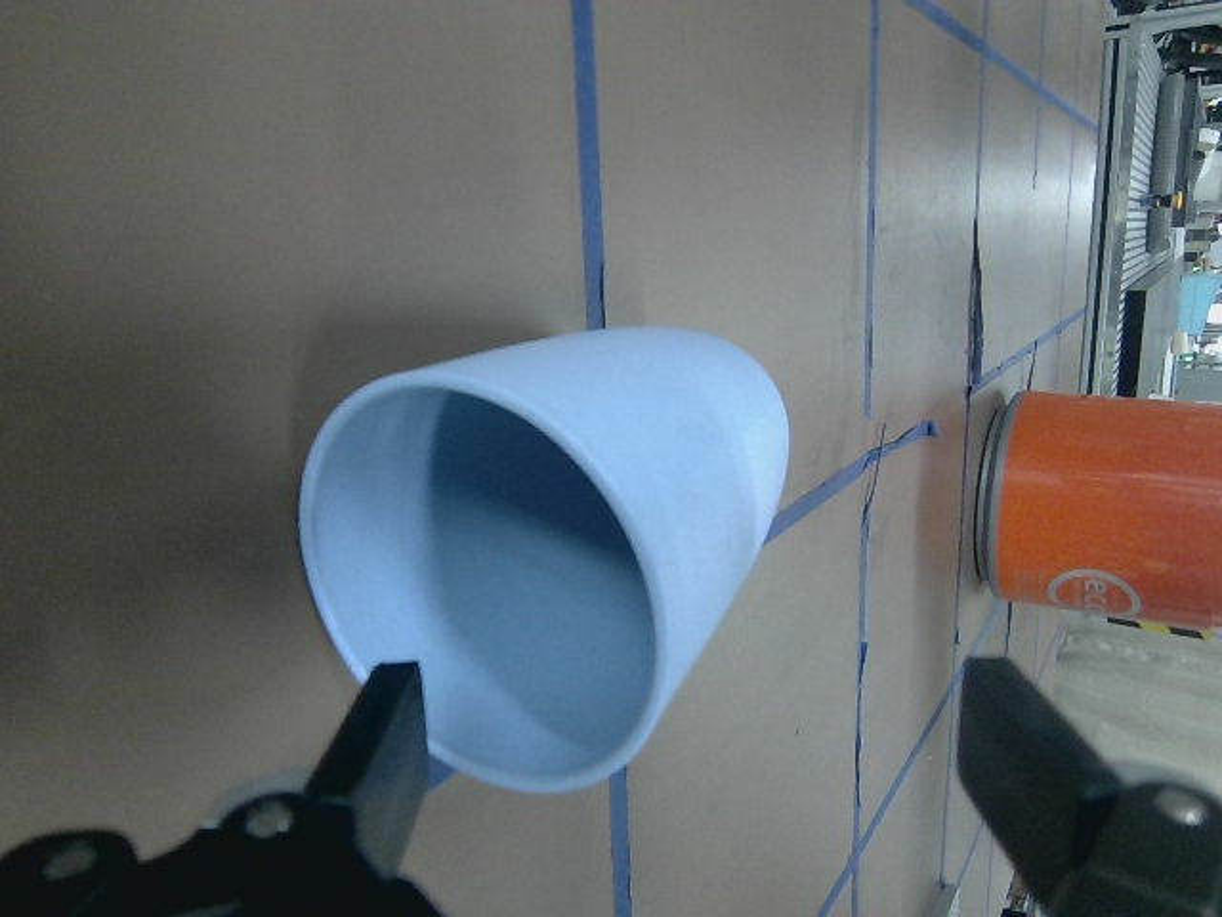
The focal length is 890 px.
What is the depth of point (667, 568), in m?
0.144
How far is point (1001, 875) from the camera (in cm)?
102.3
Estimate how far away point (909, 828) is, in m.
0.646
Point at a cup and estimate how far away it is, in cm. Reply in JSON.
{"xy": [510, 577], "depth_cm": 21.2}
